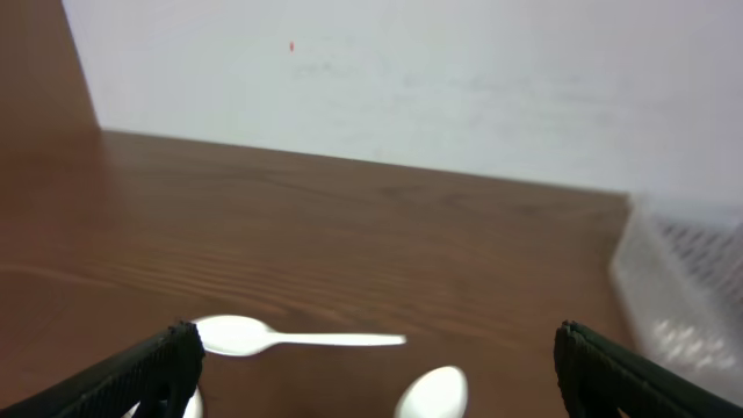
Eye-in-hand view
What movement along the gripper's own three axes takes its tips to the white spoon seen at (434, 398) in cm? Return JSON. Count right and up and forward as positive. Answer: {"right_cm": 4.2, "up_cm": -15.8, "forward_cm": 10.3}
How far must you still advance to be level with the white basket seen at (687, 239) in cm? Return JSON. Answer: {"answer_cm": 21.4}
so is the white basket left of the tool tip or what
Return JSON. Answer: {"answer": false}
